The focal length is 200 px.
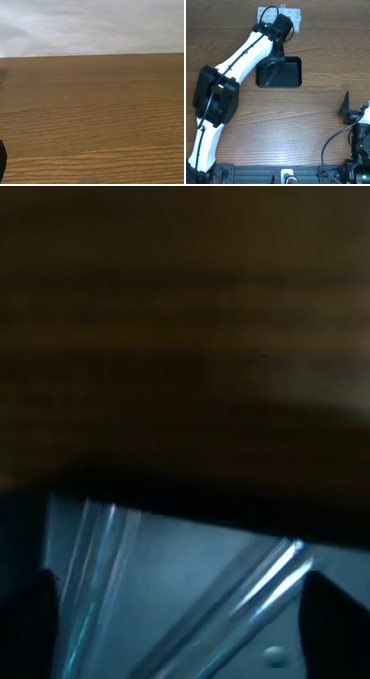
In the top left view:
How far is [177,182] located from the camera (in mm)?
268

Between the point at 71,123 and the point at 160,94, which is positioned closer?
the point at 71,123

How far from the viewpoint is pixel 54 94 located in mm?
447

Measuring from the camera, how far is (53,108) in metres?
0.407

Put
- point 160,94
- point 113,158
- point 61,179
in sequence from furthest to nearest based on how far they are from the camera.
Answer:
point 160,94 → point 113,158 → point 61,179

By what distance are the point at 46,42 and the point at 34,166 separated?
0.403 meters

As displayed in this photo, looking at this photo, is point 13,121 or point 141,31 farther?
point 141,31

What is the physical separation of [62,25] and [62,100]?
257mm

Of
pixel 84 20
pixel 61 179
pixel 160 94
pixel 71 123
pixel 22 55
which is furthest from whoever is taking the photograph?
pixel 22 55

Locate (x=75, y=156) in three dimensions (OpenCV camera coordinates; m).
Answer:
(-0.025, 0.099, 0.307)

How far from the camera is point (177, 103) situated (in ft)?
1.384

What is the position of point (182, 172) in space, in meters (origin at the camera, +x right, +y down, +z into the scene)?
(0.130, 0.117, 0.281)

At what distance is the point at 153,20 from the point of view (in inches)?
23.38

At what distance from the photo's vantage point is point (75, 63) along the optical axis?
22.96 inches

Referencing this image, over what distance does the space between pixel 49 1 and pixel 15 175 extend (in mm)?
442

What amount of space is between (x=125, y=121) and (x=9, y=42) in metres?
0.420

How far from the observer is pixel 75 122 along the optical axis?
372mm

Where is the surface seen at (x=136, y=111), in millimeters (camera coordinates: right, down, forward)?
(90, 39, 399)

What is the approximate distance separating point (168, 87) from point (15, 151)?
364mm

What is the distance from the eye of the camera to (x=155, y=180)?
10.65 inches

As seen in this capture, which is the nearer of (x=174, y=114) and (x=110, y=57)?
(x=174, y=114)

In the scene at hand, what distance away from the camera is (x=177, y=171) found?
0.283m

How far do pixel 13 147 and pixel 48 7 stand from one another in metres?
0.391
